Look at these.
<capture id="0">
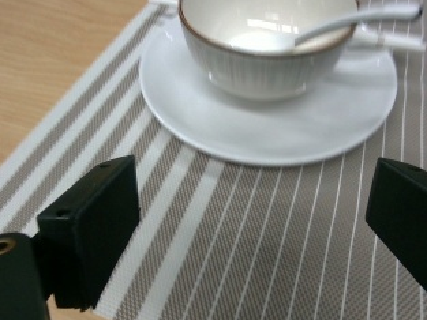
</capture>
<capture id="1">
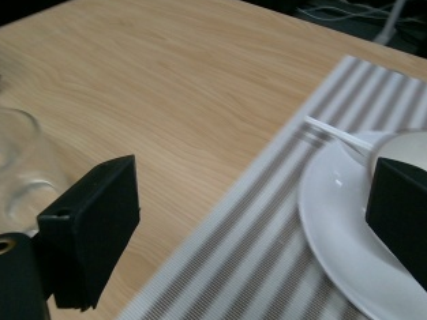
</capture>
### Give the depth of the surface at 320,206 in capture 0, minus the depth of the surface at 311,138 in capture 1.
-0.140 m

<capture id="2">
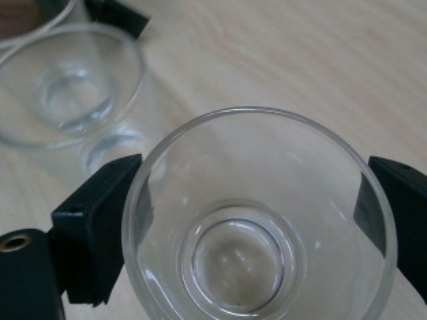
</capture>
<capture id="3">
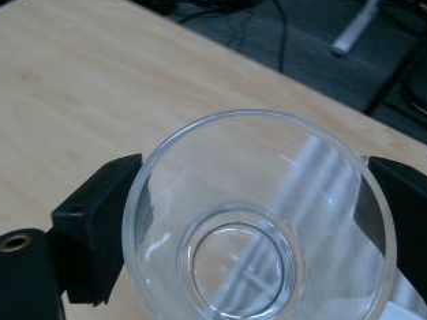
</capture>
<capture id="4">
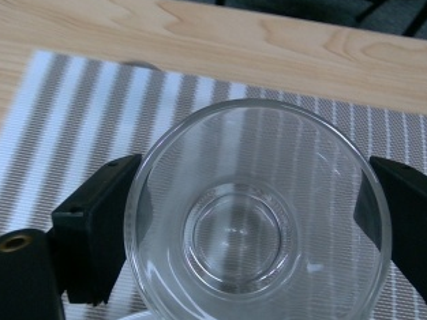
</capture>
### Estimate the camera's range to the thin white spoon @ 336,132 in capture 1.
around 0.298 m

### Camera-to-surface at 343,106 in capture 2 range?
around 0.221 m

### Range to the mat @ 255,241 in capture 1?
around 0.247 m

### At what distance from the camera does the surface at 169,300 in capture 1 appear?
around 0.218 m

